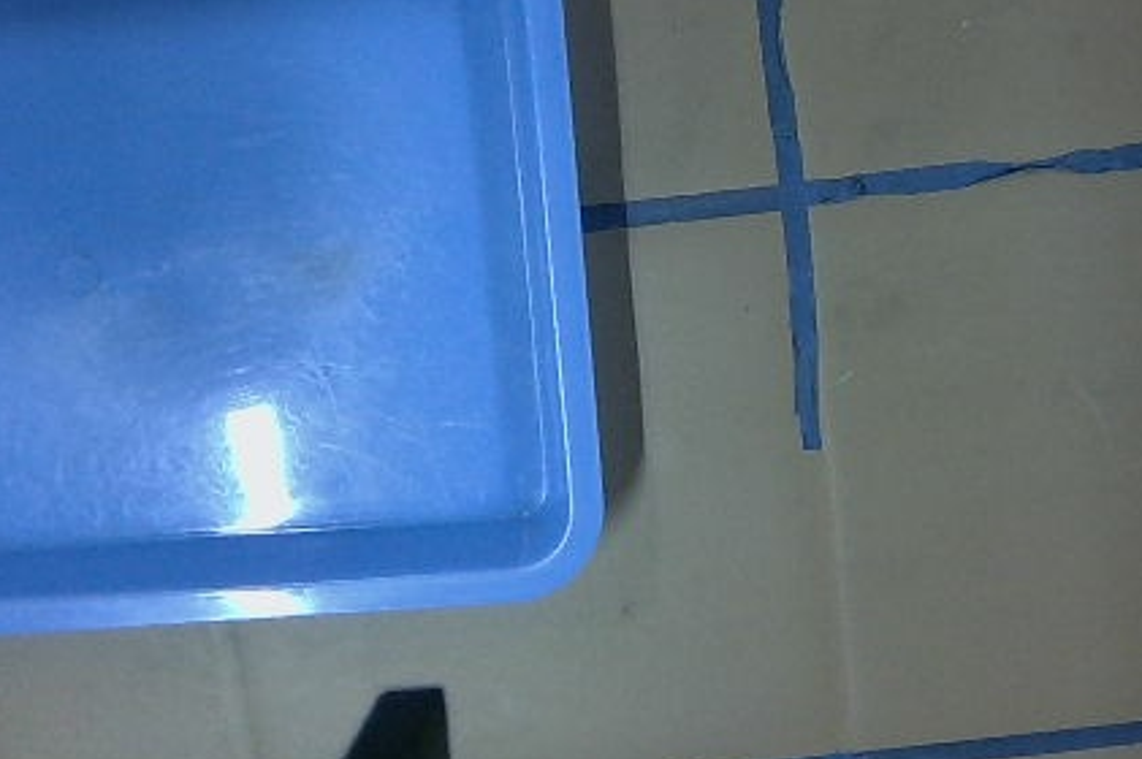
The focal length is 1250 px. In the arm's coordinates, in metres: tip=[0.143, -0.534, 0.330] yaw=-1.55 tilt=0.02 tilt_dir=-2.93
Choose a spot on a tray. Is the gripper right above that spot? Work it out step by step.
Tray: at (223, 302)
Going straight down, the gripper lands at: (763, 310)
Gap right in the image ~ -0.208 m
Gap up in the image ~ 0.008 m
Image right, in the arm's axes = (cos(yaw), sin(yaw)) = (cos(-1.55), sin(-1.55)) = (0.021, -1.000)
Image up, in the arm's axes = (-sin(yaw), cos(yaw)) = (1.000, 0.021)
Move = gap right * image right + gap up * image up = -0.208 * (0.021, -1.000) + 0.008 * (1.000, 0.021) = (0.004, 0.208) m
Goal = tip + move = (0.143, -0.534) + (0.004, 0.208) = (0.147, -0.326) m
Distance to move = sqrt(0.004**2 + 0.208**2) = 0.208 m
Lined up (within 0.02 m)? 0.208 >= 0.02, so no
